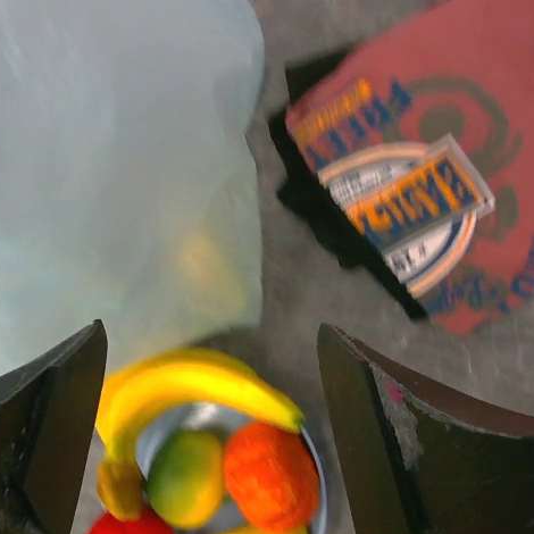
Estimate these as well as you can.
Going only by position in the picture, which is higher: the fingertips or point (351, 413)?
The fingertips
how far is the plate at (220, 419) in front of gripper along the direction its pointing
8.0 centimetres
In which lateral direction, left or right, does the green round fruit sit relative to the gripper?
Left
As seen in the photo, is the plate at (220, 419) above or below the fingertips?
Below
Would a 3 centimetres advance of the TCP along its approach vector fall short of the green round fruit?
No
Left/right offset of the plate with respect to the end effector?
Right: 0.6 centimetres
